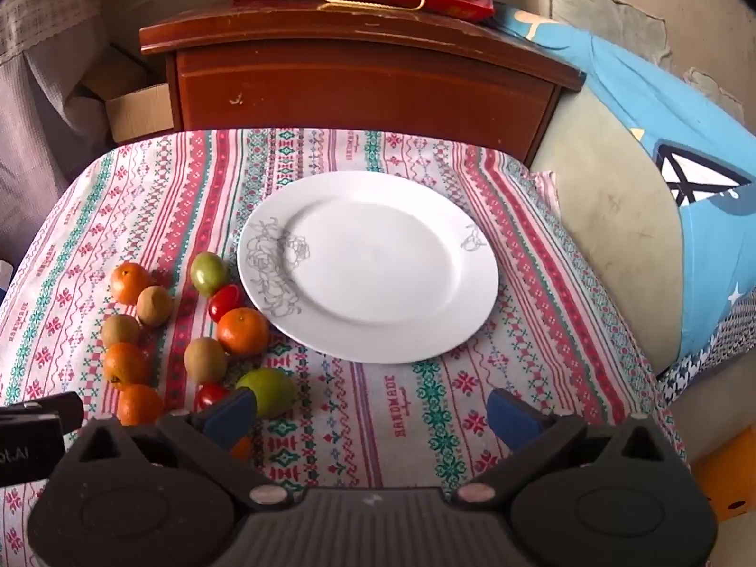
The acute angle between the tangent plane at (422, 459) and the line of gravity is 90 deg.
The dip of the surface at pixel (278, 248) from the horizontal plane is 24 deg.
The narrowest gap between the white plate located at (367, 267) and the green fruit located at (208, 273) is 10mm.
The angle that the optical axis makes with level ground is 49 deg.
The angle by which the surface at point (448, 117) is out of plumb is 1 deg.
